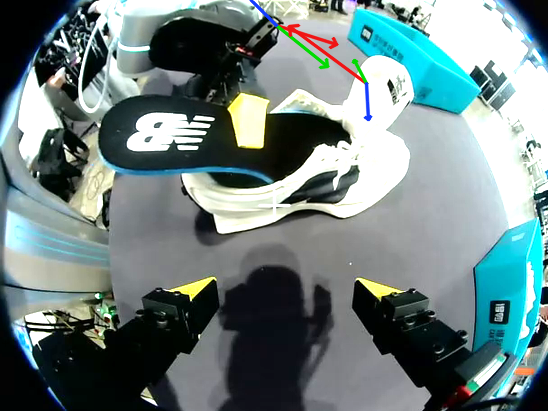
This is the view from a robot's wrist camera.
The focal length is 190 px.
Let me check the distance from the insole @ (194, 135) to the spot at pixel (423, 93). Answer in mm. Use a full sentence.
The distance from the insole @ (194, 135) to the spot at pixel (423, 93) is 497 millimeters.
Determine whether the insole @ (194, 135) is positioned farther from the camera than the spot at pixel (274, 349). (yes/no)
no
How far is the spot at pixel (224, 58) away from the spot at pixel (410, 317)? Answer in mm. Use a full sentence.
The Euclidean distance from the spot at pixel (224, 58) to the spot at pixel (410, 317) measures 221 millimeters.
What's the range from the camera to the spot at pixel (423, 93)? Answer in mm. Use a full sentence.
The camera's distance to the spot at pixel (423, 93) comes out to 287 millimeters.
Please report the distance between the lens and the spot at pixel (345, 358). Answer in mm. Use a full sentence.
The camera sees the spot at pixel (345, 358) at a depth of 175 millimeters.
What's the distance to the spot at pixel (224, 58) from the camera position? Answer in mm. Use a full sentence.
The range from the camera to the spot at pixel (224, 58) is 128 millimeters.
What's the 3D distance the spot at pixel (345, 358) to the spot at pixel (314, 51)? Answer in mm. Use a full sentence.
The distance of the spot at pixel (345, 358) from the spot at pixel (314, 51) is about 646 millimeters.
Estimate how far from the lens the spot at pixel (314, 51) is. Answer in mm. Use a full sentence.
Measured from the camera, the spot at pixel (314, 51) is 376 millimeters away.
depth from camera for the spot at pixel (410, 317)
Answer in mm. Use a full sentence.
In this image, the depth of the spot at pixel (410, 317) is roughly 55 millimeters.
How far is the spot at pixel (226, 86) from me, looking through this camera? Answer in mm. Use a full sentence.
The camera is separated from the spot at pixel (226, 86) by 138 millimeters.
